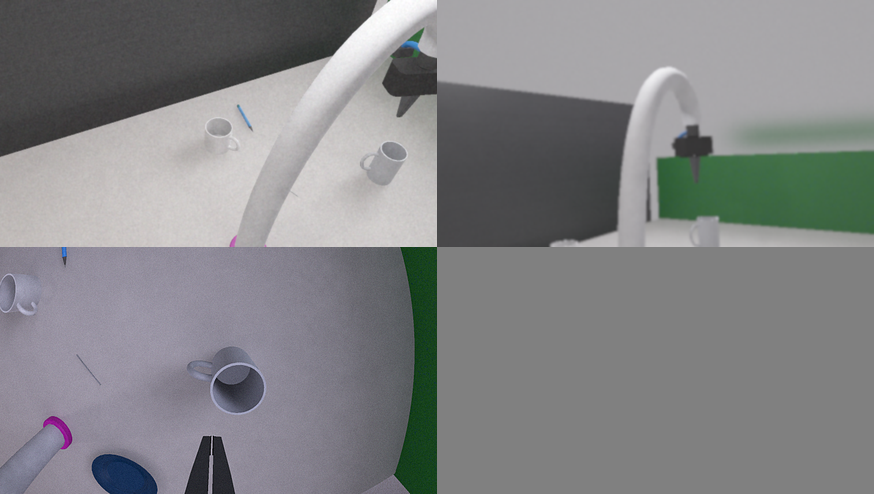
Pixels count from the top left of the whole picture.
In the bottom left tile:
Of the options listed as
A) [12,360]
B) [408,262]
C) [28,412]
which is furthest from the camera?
[28,412]

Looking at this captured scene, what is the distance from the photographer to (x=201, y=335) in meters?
0.345

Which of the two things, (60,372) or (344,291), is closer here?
(344,291)

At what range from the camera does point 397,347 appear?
0.356 meters

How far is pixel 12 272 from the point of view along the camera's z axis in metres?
0.280

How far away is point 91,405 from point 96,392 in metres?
0.037

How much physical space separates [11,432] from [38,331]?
41.5 cm

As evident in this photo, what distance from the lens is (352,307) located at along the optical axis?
332mm

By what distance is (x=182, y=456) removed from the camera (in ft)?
1.373

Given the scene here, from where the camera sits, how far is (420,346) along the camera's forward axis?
33.5 centimetres

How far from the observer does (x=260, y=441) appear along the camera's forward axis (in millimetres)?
410

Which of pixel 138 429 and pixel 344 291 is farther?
pixel 138 429

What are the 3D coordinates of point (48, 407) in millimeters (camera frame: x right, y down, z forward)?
(-419, 92, 383)

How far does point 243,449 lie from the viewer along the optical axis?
0.415m

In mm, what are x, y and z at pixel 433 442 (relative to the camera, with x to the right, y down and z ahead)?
(577, 196, 309)

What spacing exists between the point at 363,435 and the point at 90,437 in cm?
67.2

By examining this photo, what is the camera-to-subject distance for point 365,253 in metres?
0.298

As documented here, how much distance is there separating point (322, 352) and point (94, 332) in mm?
434

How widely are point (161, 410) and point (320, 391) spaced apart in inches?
12.59

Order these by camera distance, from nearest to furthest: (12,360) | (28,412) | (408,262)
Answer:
(408,262)
(12,360)
(28,412)

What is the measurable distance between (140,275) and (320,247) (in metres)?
0.328

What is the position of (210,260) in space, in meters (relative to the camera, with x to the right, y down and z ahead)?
(-0.013, -0.182, 0.309)
